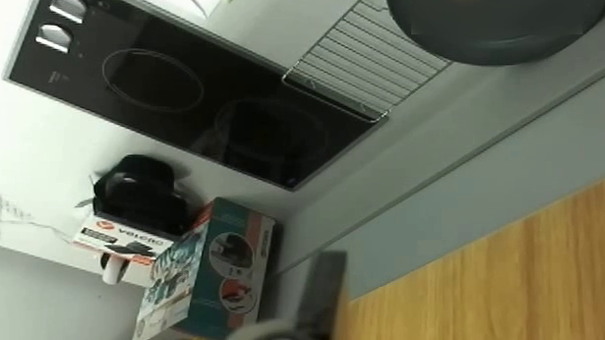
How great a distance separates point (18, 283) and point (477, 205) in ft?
4.016

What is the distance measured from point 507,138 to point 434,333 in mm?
674

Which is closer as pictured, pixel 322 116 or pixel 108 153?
pixel 322 116

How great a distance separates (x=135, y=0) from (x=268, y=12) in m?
0.172

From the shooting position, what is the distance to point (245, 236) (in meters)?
1.372

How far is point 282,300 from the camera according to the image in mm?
1326

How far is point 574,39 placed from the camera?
2.890 feet

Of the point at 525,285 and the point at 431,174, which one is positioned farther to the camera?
the point at 431,174

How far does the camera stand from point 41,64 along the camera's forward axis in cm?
113.4

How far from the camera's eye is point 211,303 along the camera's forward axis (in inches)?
50.81

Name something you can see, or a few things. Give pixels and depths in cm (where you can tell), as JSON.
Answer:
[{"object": "small red-and-white box", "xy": [119, 233], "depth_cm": 139.1}, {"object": "black glass cooktop", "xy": [198, 87]}]

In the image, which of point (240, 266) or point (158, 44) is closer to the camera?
point (158, 44)

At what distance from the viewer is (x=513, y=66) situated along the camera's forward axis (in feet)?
3.190

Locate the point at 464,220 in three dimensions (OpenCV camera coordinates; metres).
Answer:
(0.221, 0.069, 0.961)

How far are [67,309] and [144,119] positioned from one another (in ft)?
2.478

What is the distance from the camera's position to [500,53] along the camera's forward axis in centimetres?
92.9

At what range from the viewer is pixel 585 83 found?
840mm

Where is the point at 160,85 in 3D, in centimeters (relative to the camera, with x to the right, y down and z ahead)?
(-21.1, -12.7, 113.5)
